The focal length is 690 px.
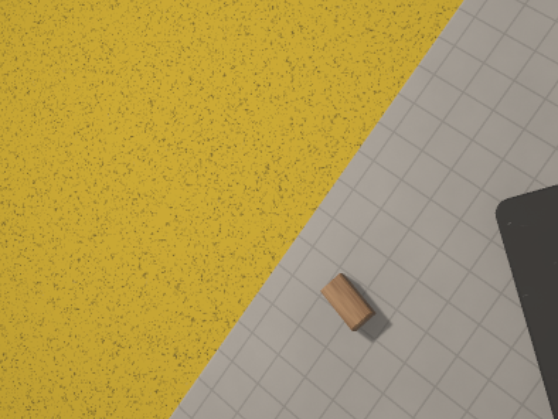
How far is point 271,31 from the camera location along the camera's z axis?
4.491 ft

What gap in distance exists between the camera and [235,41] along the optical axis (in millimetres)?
1394

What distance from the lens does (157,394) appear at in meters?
1.331

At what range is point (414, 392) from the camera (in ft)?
1.440

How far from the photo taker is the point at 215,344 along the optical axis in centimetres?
130.4

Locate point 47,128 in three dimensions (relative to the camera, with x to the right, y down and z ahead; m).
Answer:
(-0.491, -0.175, 1.525)

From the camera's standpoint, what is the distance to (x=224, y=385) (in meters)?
0.487

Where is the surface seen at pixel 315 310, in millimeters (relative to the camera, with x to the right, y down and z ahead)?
(25, 69, 472)

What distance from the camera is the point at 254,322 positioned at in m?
0.487

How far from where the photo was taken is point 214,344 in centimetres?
130.5
